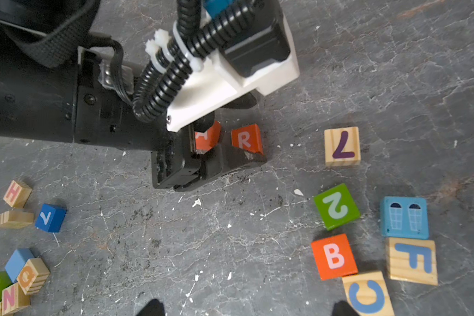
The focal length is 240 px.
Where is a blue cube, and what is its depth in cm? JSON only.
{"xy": [403, 216], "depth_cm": 18.3}
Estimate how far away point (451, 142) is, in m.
0.200
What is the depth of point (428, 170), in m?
0.201
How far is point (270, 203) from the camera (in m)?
0.238
